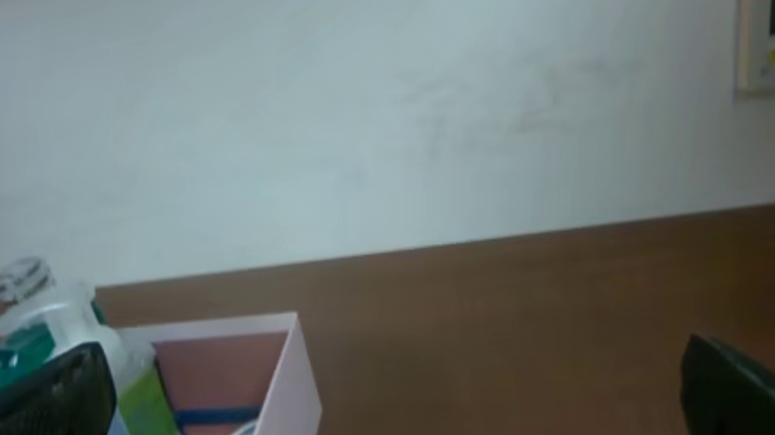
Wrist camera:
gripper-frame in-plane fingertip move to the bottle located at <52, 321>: 8 in left and 6 in down
